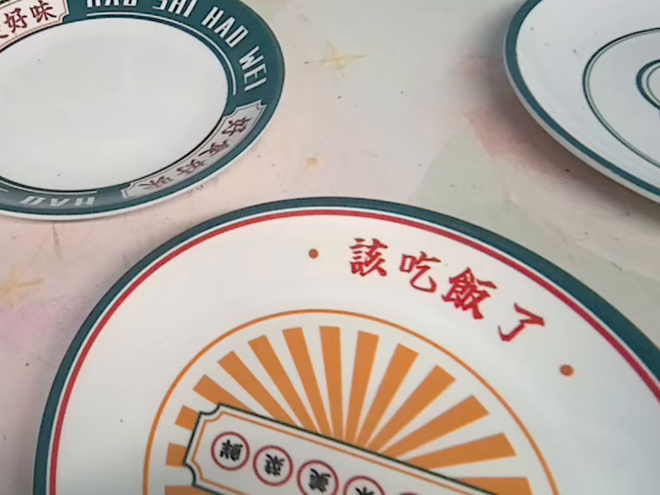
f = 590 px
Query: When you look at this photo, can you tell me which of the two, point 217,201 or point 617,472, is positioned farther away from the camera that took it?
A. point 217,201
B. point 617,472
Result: A
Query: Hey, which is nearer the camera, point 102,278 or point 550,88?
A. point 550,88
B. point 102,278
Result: B
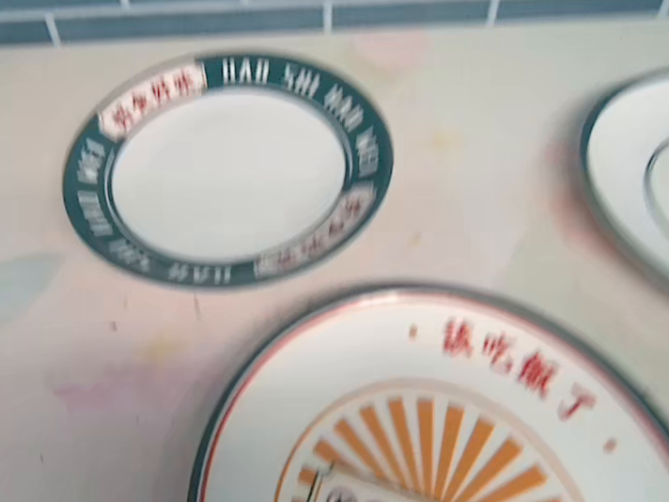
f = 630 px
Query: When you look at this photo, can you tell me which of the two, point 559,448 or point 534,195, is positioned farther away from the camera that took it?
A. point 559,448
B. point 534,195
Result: B
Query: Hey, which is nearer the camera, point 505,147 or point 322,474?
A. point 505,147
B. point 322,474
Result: B
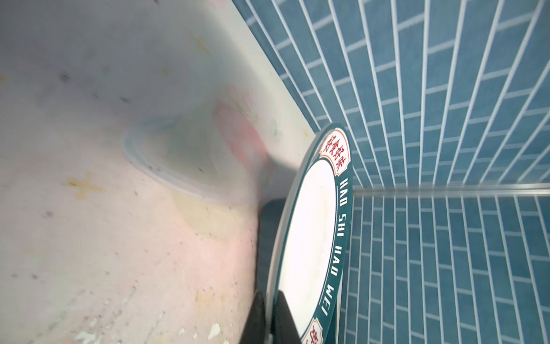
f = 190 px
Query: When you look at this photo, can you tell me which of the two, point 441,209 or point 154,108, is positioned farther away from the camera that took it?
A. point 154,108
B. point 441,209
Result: B
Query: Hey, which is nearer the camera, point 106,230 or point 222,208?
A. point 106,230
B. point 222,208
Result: A
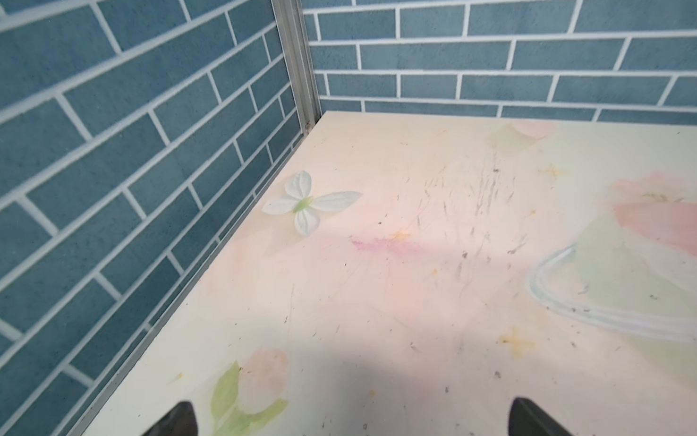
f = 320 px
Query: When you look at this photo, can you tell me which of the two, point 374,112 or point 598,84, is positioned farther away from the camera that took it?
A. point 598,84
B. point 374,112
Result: B
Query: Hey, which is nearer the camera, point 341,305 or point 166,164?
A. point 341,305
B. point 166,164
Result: A
